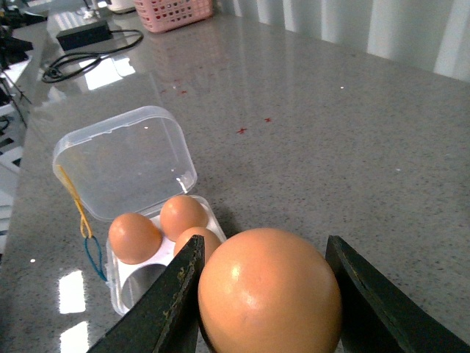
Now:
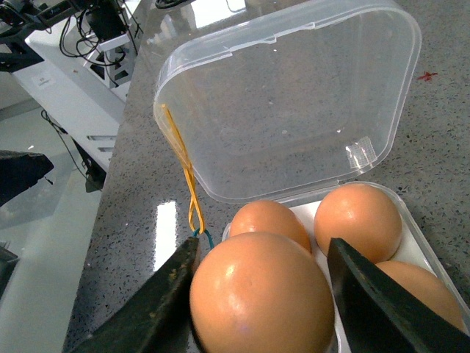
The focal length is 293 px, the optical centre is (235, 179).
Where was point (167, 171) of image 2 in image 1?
[65, 216]
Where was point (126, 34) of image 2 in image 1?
[10, 104]
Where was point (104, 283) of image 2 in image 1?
[17, 306]
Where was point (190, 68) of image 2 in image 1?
[72, 146]
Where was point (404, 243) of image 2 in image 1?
[208, 222]
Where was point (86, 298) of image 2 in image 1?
[0, 321]
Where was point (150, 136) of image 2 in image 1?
[48, 192]
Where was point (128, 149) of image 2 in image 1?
[28, 205]
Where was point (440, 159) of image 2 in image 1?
[243, 179]
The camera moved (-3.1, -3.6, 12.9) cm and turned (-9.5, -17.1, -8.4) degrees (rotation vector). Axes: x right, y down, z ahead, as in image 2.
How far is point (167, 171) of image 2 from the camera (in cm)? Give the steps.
Match in image 1: (65, 216)
Lens distortion: small
Without the rotation = (65, 216) rotated by (9.5, 17.1, 8.4) degrees = (167, 149)
Shift in y = 149 - 171 = -22 px
Pixels from centre = 149 - 179 = -30 px
Depth = (focal length * move down - pixels from centre * move ahead) / shift = (293 * (-3.6) - (-30) * 12.9) / (-22) = (-1054.8 - (-387)) / (-22) = -667.8 / (-22) = 30.4 cm
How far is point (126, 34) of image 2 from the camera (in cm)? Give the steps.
Match in image 1: (10, 104)
Lens distortion: small
Without the rotation = (10, 104) rotated by (9.5, 17.1, 8.4) degrees = (132, 42)
Shift in y = 42 - 34 = 8 px, too small to triangulate
Estimated depth ≈ 103.1 cm
